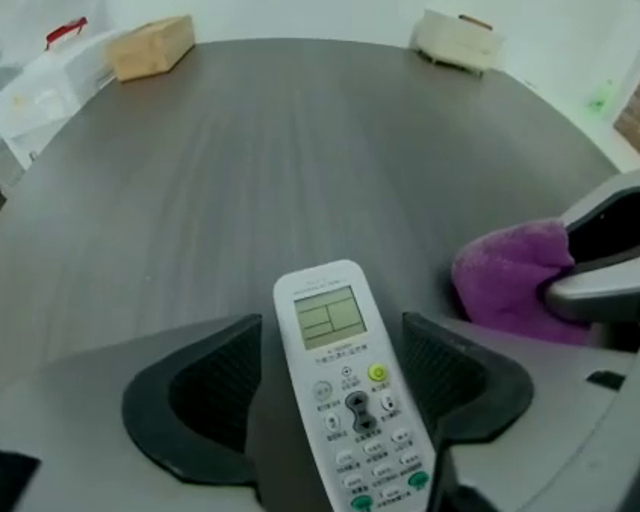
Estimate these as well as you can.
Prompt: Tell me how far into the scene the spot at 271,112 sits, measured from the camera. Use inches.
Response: 9.0 inches

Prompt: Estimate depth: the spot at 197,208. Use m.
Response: 0.158 metres

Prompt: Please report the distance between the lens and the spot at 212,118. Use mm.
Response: 218 millimetres

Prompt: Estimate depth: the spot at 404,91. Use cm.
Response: 29.0 centimetres

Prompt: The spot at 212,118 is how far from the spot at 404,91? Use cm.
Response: 29.5 centimetres

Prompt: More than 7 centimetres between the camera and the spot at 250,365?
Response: yes

